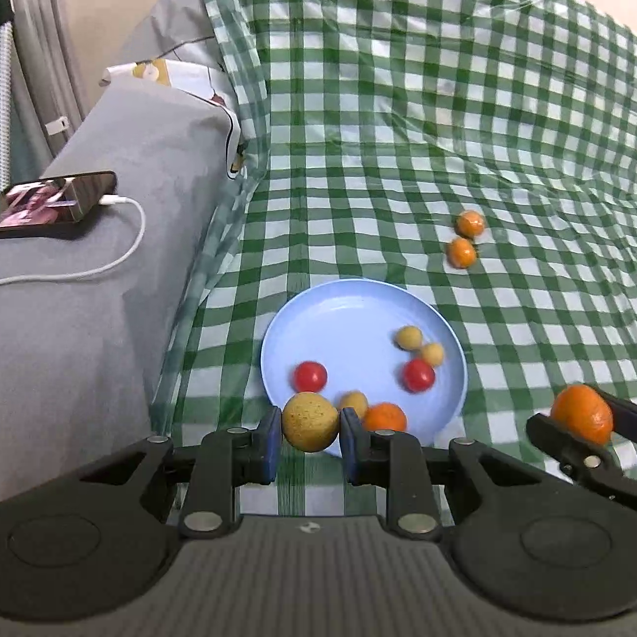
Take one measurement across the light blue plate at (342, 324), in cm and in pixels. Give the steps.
Real size ~ 19.9 cm
Opposite edges: (268, 328), (467, 380)
Apparent size = sqrt((467 - 268)**2 + (380 - 328)**2) = 206 px
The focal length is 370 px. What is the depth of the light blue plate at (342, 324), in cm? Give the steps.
Distance = focal length * real size / apparent size = 370 * 19.9 / 206 = 35.7 cm
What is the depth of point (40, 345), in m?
0.192
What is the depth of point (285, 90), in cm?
51.6
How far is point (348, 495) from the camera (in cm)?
28.5
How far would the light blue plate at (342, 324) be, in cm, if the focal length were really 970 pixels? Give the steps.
Distance = focal length * real size / apparent size = 970 * 19.9 / 206 = 93.7 cm
